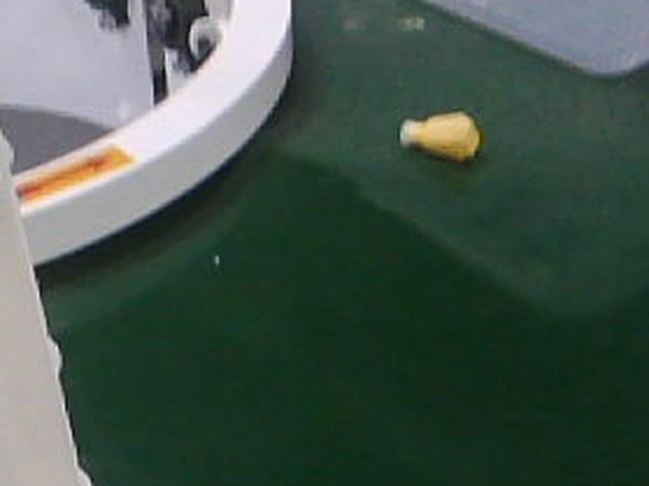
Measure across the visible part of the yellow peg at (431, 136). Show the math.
True size ≈ 4.5 cm
Opposite edges: (401, 136), (480, 136)
Apparent size = 480 - 401 = 79 px
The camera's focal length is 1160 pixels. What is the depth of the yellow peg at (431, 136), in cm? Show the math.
Distance = focal length · true size / apparent size = 1160 · 4.5 / 79 = 66.1 cm
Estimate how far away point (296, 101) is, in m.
0.728
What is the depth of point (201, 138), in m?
0.648
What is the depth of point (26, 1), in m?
1.067
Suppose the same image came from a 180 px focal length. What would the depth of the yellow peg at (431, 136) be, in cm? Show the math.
Distance = focal length · true size / apparent size = 180 · 4.5 / 79 = 10.3 cm
